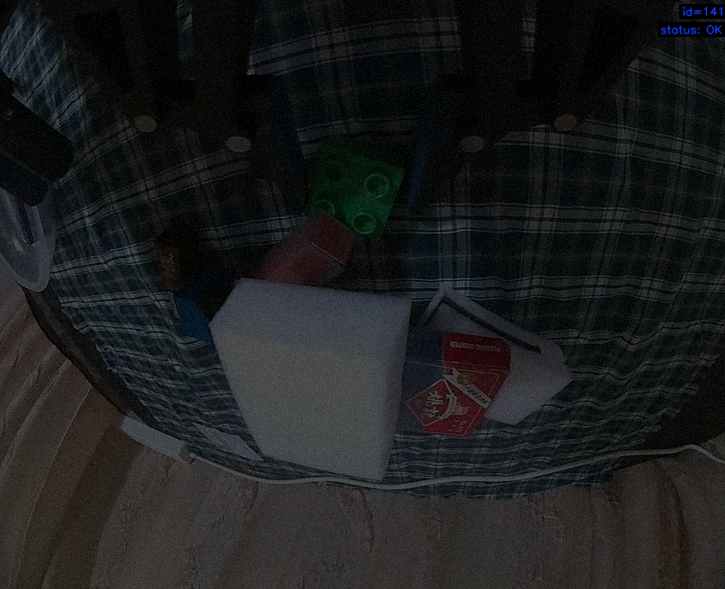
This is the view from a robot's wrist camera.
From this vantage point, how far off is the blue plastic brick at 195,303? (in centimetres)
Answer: 14.8
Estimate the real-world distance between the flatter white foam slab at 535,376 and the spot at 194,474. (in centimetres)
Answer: 52.1
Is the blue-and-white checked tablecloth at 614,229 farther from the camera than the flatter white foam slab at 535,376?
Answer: no
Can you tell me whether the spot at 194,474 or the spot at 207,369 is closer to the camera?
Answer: spot at 207,369
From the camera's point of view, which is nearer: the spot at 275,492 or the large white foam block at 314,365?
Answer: large white foam block at 314,365
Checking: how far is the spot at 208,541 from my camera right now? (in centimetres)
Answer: 30.7
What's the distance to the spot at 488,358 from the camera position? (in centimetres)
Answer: 11.6
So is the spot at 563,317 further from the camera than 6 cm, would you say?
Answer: yes
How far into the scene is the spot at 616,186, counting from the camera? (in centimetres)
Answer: 10.0
